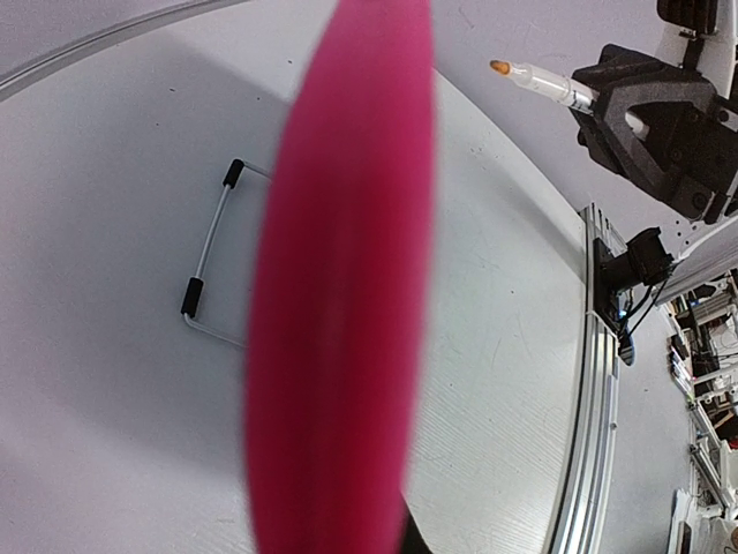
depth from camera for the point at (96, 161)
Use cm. Somewhere near 26.8 cm.
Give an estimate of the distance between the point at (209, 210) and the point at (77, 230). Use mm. That's roughly 110 mm.
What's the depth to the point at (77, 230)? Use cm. I'd say 23.9 cm.
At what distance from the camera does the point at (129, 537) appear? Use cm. Looks like 17.3 cm.
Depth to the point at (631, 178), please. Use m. Depth: 0.150 m.
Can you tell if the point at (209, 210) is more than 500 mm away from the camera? Nope
